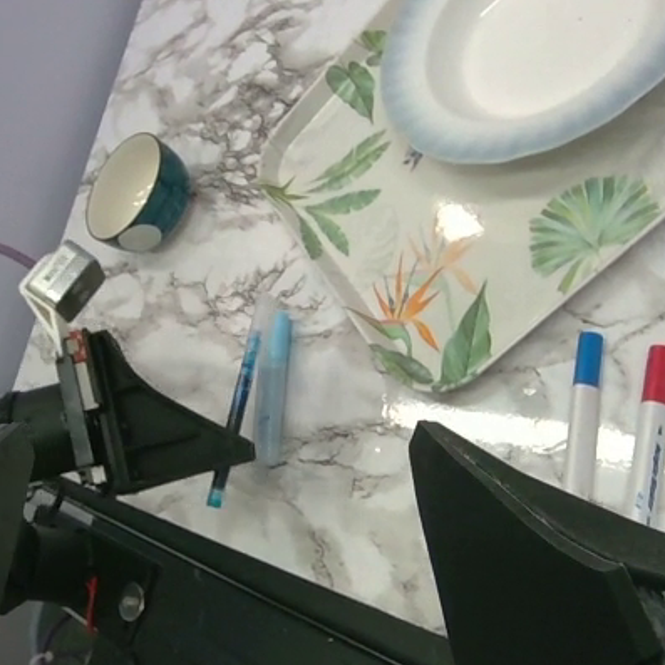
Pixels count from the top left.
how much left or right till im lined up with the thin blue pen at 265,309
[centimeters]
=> 2.5 cm to the right
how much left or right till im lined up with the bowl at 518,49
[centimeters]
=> 18.8 cm to the right
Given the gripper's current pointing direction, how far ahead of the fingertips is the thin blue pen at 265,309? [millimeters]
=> 298 mm
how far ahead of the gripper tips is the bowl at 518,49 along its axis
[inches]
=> 13.7 in
